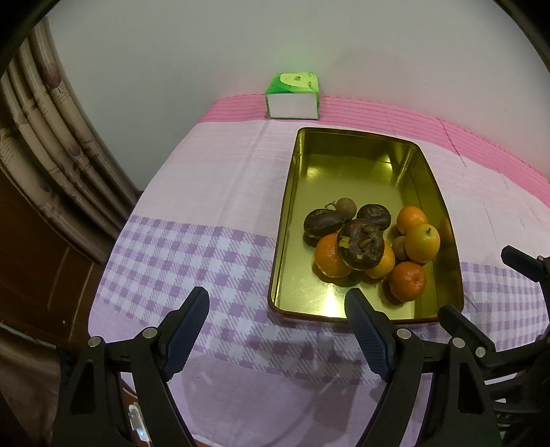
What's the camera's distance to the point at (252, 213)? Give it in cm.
Around 24.9 centimeters.
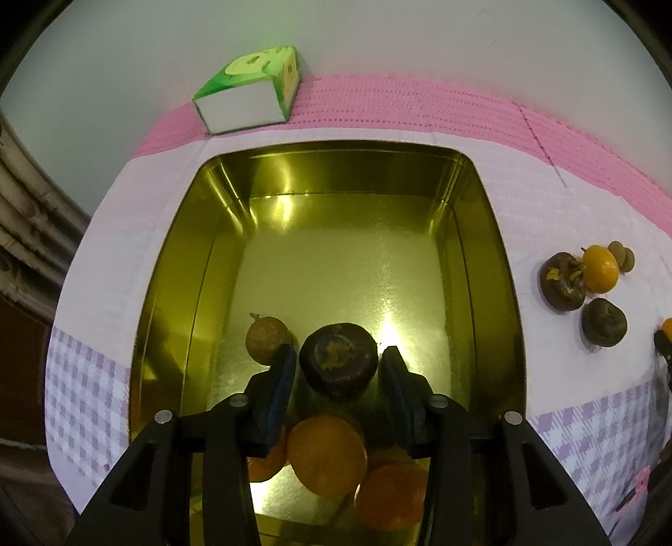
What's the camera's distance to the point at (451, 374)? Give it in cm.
Around 12.8 centimeters.
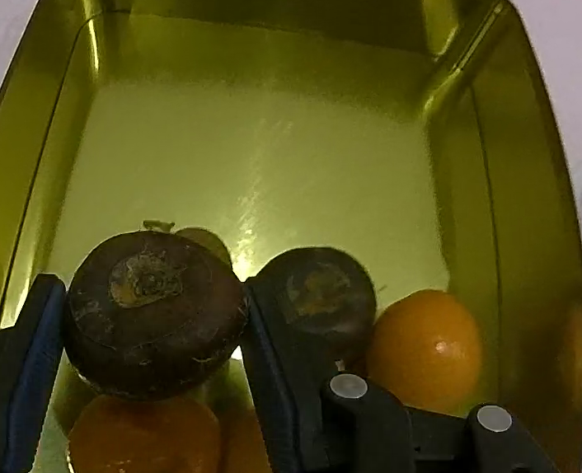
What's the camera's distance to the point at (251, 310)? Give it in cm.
Around 10.7 centimeters.
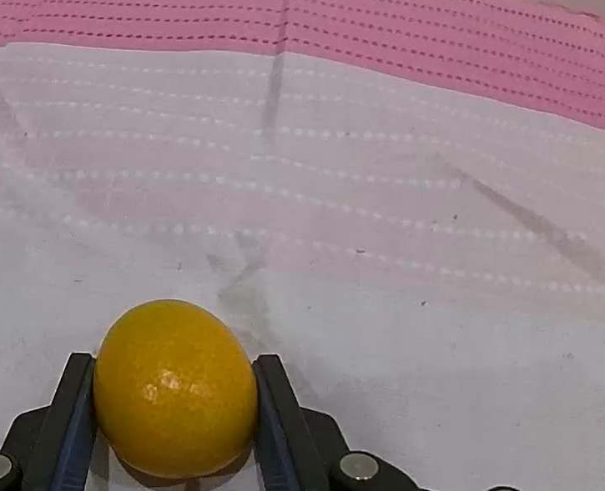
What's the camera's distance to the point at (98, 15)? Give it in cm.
Around 24.9 centimeters.
